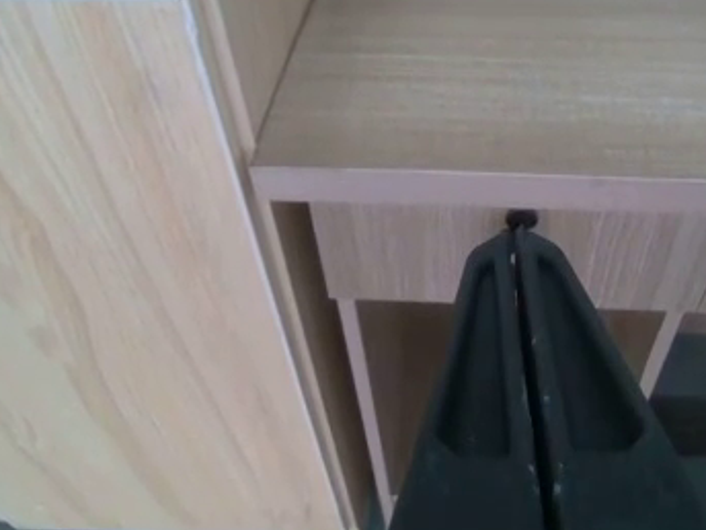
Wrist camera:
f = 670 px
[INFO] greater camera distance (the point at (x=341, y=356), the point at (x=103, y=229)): The point at (x=341, y=356)
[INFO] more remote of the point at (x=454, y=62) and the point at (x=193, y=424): The point at (x=193, y=424)
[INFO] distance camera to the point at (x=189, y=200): 47.7 cm
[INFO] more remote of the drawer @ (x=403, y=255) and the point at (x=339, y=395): The point at (x=339, y=395)
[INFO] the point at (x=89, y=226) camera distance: 50.6 cm
